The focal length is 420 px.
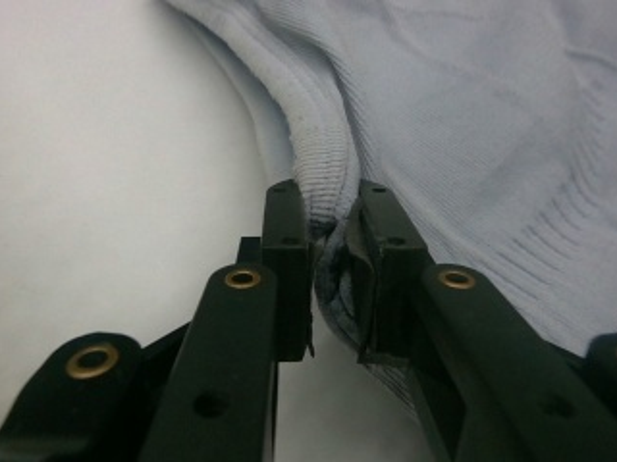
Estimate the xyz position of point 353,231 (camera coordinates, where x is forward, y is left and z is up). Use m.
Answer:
(0.098, -0.010, 0.000)

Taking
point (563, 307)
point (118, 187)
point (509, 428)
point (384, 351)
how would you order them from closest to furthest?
point (509, 428), point (384, 351), point (563, 307), point (118, 187)

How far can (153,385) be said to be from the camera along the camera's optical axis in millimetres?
66

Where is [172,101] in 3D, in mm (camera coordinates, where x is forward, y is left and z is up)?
(183, 60, 58)

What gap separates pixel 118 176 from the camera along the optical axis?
6.41 inches

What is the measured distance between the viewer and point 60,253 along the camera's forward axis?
0.146 metres

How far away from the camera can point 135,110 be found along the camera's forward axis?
180 mm

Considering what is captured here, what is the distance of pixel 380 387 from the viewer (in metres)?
0.125

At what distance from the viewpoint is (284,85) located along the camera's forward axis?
0.469 feet

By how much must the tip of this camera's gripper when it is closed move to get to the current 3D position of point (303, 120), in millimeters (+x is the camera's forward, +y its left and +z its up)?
(21, 3, 29)

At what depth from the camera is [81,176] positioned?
0.534 feet

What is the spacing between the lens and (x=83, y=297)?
138 mm

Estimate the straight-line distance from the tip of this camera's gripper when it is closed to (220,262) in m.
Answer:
0.051

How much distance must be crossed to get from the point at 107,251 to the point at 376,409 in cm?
10.5

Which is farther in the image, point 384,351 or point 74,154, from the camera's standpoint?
point 74,154

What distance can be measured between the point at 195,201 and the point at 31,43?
0.441 ft

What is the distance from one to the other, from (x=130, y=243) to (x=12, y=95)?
0.104 m

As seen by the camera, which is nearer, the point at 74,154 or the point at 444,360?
the point at 444,360

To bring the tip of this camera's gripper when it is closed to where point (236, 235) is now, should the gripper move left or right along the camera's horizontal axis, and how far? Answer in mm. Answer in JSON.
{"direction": "left", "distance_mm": 28}

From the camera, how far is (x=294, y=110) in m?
0.134

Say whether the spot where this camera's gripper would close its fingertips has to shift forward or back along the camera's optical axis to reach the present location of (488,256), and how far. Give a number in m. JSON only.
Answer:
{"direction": "forward", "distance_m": 0.034}

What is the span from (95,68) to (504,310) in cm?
20.4

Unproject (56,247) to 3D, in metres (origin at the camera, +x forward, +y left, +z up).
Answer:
(0.147, 0.091, -0.006)

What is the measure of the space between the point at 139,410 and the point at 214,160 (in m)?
0.120

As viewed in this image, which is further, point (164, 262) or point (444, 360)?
point (164, 262)

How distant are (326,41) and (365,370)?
0.115 meters

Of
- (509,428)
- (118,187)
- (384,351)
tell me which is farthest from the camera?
(118,187)
